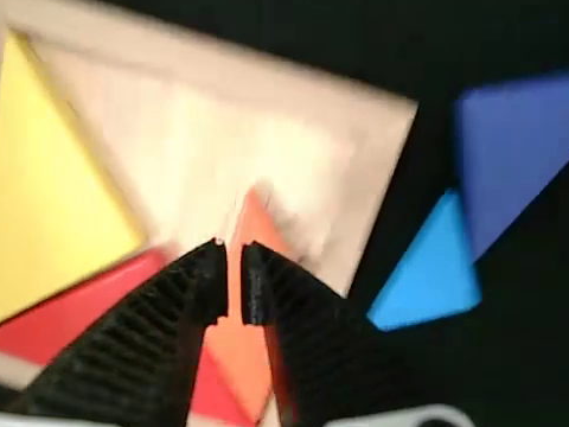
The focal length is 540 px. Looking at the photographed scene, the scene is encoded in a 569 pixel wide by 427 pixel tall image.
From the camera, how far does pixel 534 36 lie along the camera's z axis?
0.488 ft

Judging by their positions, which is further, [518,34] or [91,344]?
[518,34]

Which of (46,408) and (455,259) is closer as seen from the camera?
(46,408)

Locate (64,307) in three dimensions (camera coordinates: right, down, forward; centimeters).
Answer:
(-6.9, 2.9, 16.9)

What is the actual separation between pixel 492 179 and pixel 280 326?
83 mm

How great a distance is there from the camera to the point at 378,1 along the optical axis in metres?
0.147

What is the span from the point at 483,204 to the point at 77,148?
11.8 centimetres

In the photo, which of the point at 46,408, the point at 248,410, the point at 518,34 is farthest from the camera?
the point at 248,410

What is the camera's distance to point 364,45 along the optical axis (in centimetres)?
15.1

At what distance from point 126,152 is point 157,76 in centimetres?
2.5

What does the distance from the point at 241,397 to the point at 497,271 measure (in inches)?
3.51

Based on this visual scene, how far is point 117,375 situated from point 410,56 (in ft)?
0.371

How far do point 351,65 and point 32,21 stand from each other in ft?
0.301

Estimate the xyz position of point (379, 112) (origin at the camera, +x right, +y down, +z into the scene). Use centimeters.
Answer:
(2.7, -2.9, 15.3)

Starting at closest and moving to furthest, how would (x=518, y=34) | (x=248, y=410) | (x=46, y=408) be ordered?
(x=46, y=408), (x=518, y=34), (x=248, y=410)

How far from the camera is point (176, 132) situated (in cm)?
15.7

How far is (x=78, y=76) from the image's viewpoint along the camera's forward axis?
6.01 inches

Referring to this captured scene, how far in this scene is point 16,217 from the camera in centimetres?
16.4

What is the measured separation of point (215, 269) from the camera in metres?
0.116

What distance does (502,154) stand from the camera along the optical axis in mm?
150

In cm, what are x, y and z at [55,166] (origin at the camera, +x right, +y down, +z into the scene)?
(-6.9, -1.4, 15.9)

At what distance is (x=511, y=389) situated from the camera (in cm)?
17.7
